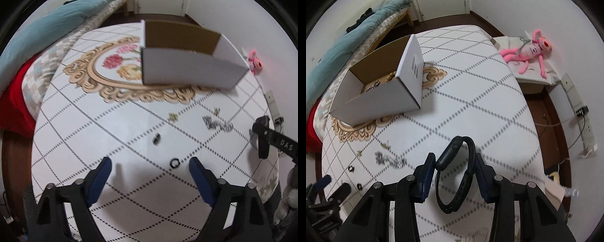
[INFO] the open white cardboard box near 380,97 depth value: 0.119 m.
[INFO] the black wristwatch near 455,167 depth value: 0.131 m.
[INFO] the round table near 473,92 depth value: 0.163 m.
